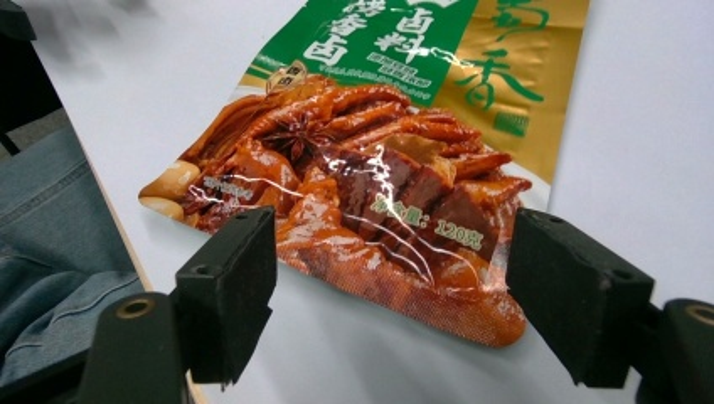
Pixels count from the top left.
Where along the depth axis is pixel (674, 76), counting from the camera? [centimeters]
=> Around 17 cm.
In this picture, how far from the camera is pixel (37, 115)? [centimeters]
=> I'd estimate 104 cm.
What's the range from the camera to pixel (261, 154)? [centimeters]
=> It's about 16 cm away.
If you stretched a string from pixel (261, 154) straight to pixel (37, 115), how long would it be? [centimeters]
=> Looks like 125 cm.
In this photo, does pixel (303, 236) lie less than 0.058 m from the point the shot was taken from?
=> No
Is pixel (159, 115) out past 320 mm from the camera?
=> No
